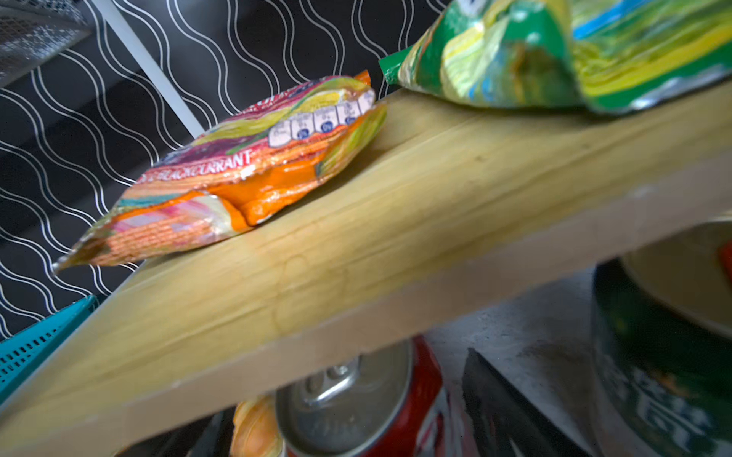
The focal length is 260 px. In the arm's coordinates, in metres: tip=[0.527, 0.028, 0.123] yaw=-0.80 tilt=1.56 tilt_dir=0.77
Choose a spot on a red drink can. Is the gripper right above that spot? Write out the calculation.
Red drink can: at (357, 404)
Where the gripper would land: (350, 367)
Gap right in the picture ≈ 0.004 m
Gap up in the picture ≈ -0.013 m
Picture right, in the arm's axes = (cos(yaw), sin(yaw)) = (cos(-0.80), sin(-0.80)) = (0.697, -0.717)
Picture up, in the arm's axes = (-sin(yaw), cos(yaw)) = (0.717, 0.697)
Move = gap right × picture right + gap up × picture up = 0.004 × (0.697, -0.717) + (-0.013) × (0.717, 0.697) = (-0.007, -0.012) m
New position = tip + move = (0.527, 0.028) + (-0.007, -0.012) = (0.520, 0.016) m
Length of the move = √((-0.007)² + (-0.012)²) = 0.014 m
Lined up (within 0.02 m)? 0.014 < 0.02, so yes
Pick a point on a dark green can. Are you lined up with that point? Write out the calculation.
Dark green can: at (653, 356)
Where the gripper would land: (350, 367)
Gap right in the picture ≈ 0.088 m
Gap up in the picture ≈ -0.013 m (as if seen from straight overhead; perspective puts the point's pixel above the landing spot)
Picture right, in the arm's axes = (cos(yaw), sin(yaw)) = (cos(-0.80), sin(-0.80)) = (0.697, -0.717)
Picture up, in the arm's axes = (-sin(yaw), cos(yaw)) = (0.717, 0.697)
Move = gap right × picture right + gap up × picture up = 0.088 × (0.697, -0.717) + (-0.013) × (0.717, 0.697) = (0.052, -0.072) m
New position = tip + move = (0.527, 0.028) + (0.052, -0.072) = (0.579, -0.044) m
Length of the move = √(0.052² + (-0.072)²) = 0.089 m
Lined up (within 0.02 m)? 0.089 ≥ 0.02, so no
